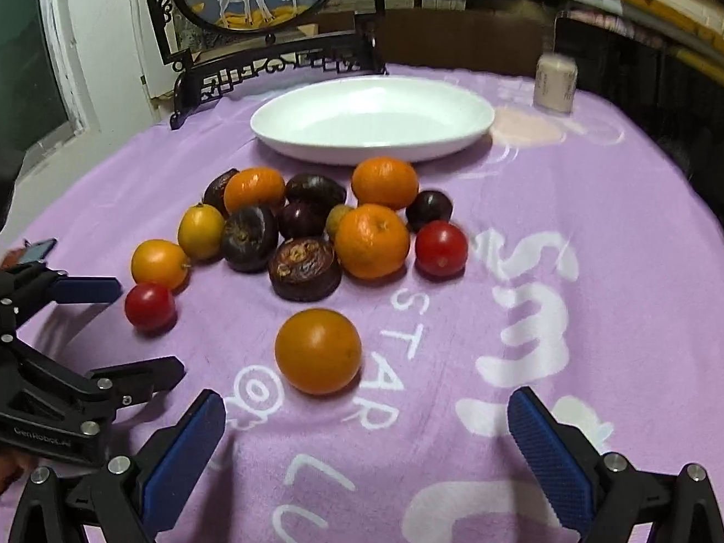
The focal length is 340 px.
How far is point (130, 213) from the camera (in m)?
0.271
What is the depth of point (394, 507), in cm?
10.8
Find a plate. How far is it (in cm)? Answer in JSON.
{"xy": [373, 118], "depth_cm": 35.4}
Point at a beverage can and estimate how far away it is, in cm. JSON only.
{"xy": [553, 83], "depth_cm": 36.8}
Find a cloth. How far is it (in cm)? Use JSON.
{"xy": [532, 288], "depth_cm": 17.1}
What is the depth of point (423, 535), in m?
0.099
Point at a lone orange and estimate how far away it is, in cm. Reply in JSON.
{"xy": [317, 351], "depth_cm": 12.8}
